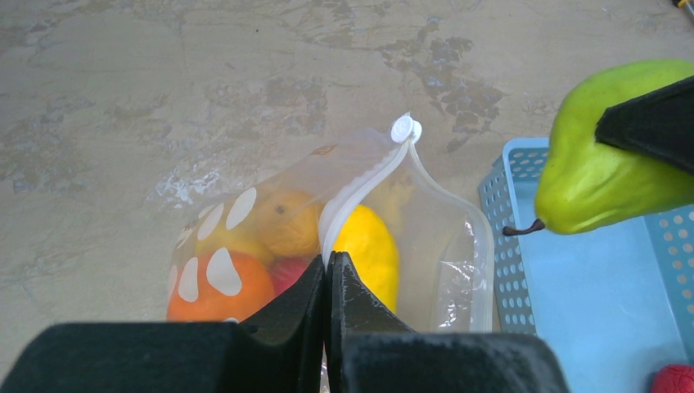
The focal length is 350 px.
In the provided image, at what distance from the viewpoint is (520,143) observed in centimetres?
32.9

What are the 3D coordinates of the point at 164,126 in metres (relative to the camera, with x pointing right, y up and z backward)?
(-0.218, 0.085, -0.404)

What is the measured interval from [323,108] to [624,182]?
33.1cm

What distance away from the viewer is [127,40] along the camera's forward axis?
1.438 feet

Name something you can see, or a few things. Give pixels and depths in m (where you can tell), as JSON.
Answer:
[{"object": "zip-top bag", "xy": [458, 246]}, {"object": "yellow fruit", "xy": [371, 250], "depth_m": 0.261}, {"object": "whitish zipper", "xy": [361, 192]}]

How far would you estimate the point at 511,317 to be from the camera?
33.0cm

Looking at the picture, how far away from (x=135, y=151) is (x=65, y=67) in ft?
0.50

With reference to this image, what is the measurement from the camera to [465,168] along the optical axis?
1.352ft

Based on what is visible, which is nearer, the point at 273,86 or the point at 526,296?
the point at 526,296

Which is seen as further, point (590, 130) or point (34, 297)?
point (34, 297)

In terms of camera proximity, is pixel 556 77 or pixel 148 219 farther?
pixel 556 77

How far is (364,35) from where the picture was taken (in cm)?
46.4

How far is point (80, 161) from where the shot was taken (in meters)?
0.39

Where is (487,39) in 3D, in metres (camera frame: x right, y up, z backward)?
(0.184, 0.218, -0.475)

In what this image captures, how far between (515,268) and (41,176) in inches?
19.54

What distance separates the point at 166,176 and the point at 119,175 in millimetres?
51

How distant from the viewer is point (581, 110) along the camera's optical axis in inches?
6.33

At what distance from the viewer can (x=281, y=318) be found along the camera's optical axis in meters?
0.08
